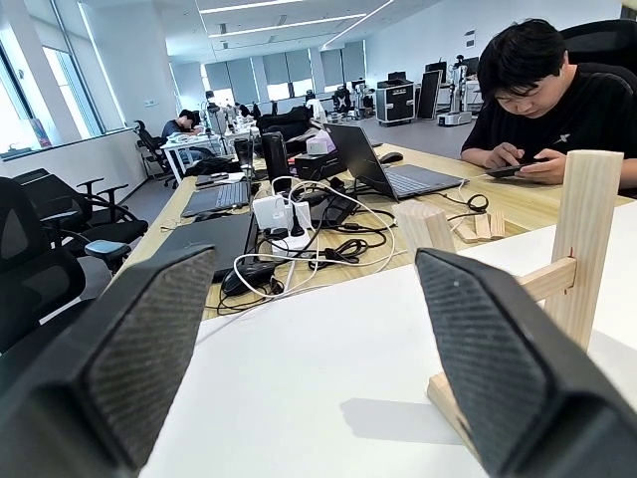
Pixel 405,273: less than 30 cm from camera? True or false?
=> False.
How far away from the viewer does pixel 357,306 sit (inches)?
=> 18.9 in.
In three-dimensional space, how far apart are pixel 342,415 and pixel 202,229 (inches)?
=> 26.6 in.
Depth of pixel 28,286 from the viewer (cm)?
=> 111.0 cm.
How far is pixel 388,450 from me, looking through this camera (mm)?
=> 286 mm.
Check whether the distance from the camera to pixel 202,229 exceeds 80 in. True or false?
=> False.
